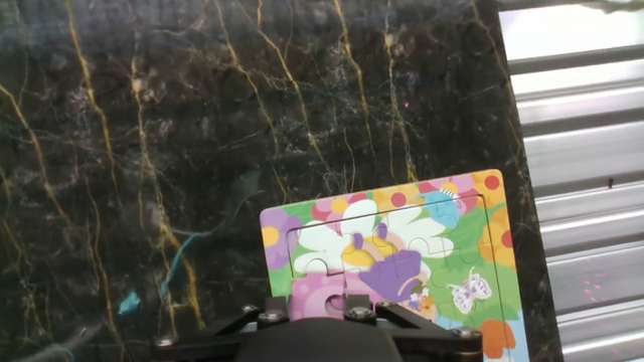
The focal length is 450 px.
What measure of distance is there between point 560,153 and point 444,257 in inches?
4.00

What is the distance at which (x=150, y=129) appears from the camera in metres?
0.257

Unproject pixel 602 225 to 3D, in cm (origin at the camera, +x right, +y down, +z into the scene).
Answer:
(17.8, 3.2, 29.4)

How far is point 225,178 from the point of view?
262 mm

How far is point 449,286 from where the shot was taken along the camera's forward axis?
274mm

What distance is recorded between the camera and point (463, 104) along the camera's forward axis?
27.8 centimetres

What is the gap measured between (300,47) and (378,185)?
9.4 cm

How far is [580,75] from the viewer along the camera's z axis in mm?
289

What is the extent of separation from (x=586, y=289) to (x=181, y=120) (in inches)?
10.71

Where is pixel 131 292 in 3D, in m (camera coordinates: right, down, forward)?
(-0.109, 0.065, 0.258)

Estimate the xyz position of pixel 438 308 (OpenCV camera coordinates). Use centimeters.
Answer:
(6.8, 7.9, 27.3)

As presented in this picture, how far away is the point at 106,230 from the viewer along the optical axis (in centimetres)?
25.6

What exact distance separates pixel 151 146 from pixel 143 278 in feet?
0.245

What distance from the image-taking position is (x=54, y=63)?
251 millimetres

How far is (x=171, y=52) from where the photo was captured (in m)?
0.258

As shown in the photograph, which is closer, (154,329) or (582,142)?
(154,329)

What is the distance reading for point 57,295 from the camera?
0.253 metres

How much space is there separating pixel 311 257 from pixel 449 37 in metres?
0.156

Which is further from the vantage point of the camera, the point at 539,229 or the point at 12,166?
the point at 539,229

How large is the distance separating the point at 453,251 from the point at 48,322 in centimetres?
23.4

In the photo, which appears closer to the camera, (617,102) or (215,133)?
(215,133)
